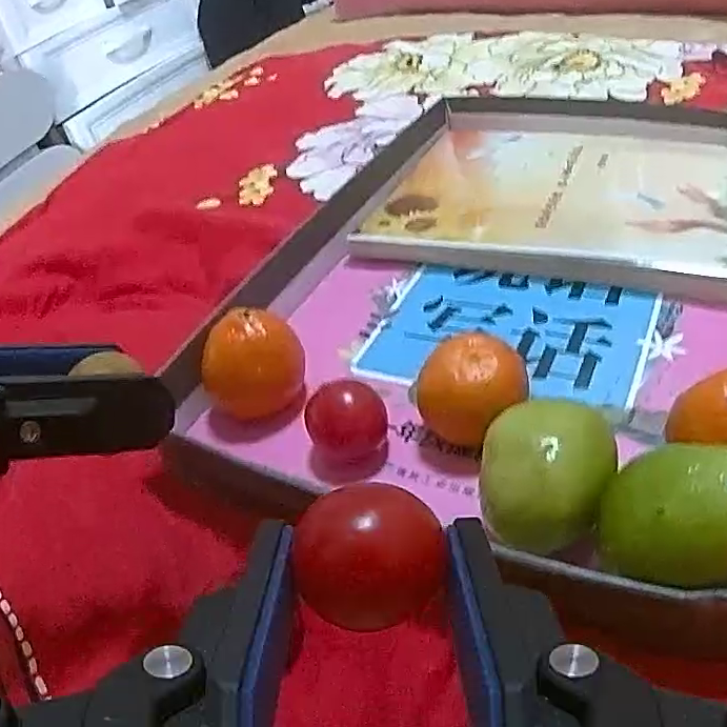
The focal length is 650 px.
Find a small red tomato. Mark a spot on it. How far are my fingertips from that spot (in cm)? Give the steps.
Where the fingertips would meet: pixel (379, 549), depth ≈ 12.9 cm
Small red tomato: pixel (366, 548), depth ≈ 10.3 cm
Forward = object depth - fingertip depth = 10.3 - 12.9 = -2.6 cm
Right of the fingertips ≈ -0.2 cm
Down from the fingertips ≈ -0.7 cm
Total distance = √(forward² + right² + down²) = √((-2.6)² + (-0.2)² + (-0.7)²) = 2.7 cm
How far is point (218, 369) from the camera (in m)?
0.240
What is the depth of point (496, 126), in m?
0.390
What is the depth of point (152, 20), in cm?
136.1
